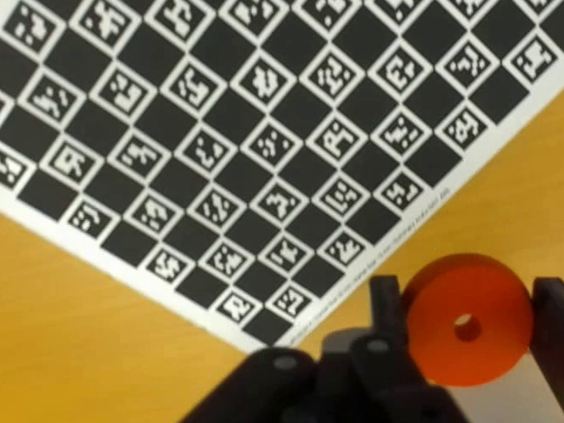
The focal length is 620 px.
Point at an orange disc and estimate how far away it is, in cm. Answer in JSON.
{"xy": [470, 293], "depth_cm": 16.2}
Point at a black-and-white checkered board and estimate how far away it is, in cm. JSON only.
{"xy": [236, 111], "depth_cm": 25.8}
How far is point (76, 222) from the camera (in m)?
0.278
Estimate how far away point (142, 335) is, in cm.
32.6
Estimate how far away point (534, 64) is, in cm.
26.0
